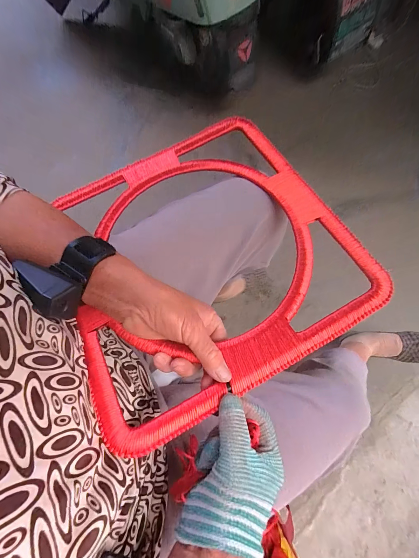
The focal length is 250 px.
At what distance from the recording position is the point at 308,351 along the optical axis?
0.839ft

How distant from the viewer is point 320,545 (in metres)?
0.635

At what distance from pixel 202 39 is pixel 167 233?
1.078m

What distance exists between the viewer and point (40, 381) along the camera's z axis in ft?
0.589

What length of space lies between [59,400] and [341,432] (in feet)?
1.170

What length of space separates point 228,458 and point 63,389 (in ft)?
0.470

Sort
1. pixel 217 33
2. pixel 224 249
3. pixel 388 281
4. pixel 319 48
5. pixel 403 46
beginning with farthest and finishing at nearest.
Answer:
pixel 403 46, pixel 319 48, pixel 217 33, pixel 224 249, pixel 388 281

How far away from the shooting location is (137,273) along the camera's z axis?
24.8 centimetres

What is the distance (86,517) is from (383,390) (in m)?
0.902

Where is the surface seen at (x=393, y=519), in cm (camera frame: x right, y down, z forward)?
(48.8, 63.8, 66.9)

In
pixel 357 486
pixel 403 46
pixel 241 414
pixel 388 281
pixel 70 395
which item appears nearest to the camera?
pixel 70 395

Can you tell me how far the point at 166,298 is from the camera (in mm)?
241

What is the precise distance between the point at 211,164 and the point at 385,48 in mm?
1549

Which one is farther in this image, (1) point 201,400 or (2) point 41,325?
(1) point 201,400

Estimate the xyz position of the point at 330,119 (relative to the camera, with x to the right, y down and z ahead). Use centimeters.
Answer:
(68.8, -90.6, 143.2)

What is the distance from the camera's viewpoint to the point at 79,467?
0.176m

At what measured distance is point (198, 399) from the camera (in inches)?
9.49

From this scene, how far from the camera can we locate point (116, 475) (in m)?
0.204

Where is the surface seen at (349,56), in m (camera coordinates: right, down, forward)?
(0.618, -0.987, 1.116)

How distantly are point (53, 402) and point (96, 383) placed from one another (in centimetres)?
6.5

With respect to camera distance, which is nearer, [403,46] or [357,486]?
[357,486]

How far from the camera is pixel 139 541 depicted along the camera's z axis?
241 mm
